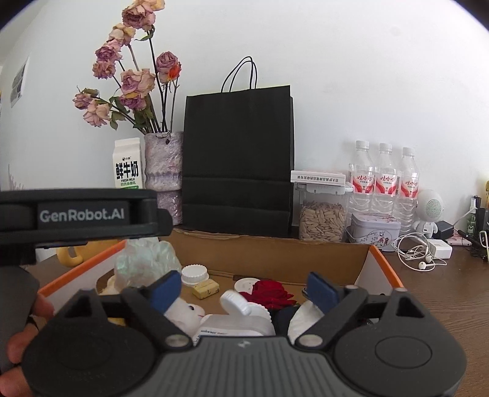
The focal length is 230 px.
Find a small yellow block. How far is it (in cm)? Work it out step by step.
Location: (206, 288)
Edge pixels: (193, 295), (217, 283)
Size in the image = √((217 - 193)² + (295 - 283)²) = 27 px
True size ≈ 3.6 cm
Depth = focal length · true size / size in the image = 230 · 3.6 / 27 = 30.7 cm
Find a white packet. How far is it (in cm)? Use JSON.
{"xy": [238, 327], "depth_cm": 16.0}
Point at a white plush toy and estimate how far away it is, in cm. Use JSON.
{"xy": [189, 313], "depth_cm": 19.4}
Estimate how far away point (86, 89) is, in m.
0.46
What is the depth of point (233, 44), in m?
0.49
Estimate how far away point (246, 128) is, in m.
0.45
